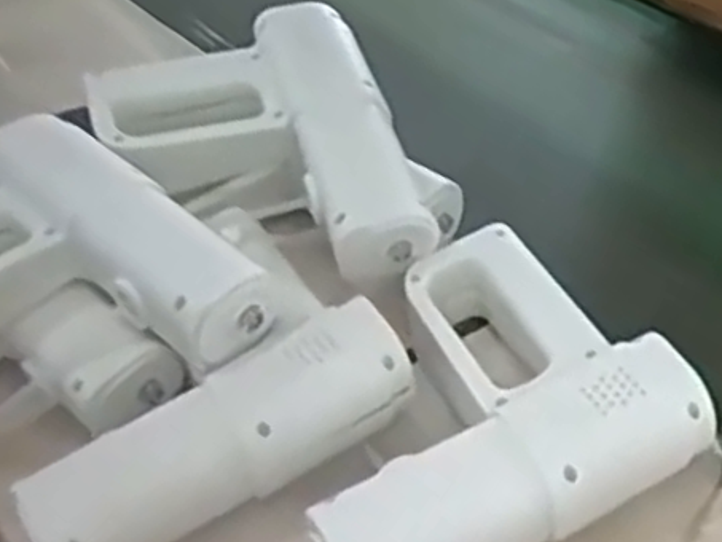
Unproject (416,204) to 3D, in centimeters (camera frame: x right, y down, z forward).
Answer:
(3.3, -3.9, 62.6)

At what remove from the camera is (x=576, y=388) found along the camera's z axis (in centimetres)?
54.2

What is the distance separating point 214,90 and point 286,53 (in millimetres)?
55

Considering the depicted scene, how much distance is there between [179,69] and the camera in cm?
70.7

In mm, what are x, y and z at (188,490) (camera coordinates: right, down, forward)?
(-86, 110, 537)

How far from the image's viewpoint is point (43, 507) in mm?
522

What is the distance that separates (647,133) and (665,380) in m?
0.36

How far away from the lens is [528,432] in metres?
0.52

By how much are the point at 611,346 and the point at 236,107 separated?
0.31m

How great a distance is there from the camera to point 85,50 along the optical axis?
1111mm

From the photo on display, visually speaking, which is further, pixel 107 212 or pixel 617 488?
pixel 107 212

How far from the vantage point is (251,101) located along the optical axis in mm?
736

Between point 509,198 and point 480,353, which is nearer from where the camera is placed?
point 480,353

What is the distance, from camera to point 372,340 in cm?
57.3

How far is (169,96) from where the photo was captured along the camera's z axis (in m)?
0.70

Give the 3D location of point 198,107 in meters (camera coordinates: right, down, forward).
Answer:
(-0.110, -0.111, 0.715)

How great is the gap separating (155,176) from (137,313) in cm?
12.9

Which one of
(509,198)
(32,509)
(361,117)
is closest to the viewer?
(32,509)

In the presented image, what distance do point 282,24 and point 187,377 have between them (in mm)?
269

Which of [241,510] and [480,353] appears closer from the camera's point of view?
[241,510]

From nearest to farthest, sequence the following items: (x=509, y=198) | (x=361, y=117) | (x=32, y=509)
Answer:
(x=32, y=509) → (x=361, y=117) → (x=509, y=198)

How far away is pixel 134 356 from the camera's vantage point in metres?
0.60

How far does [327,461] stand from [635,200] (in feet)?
1.10
